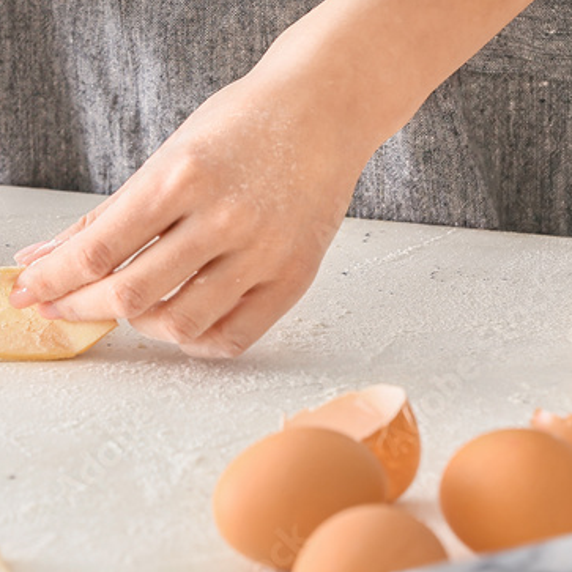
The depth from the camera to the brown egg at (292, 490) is 732 mm.
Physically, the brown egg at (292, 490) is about 55 mm in length.
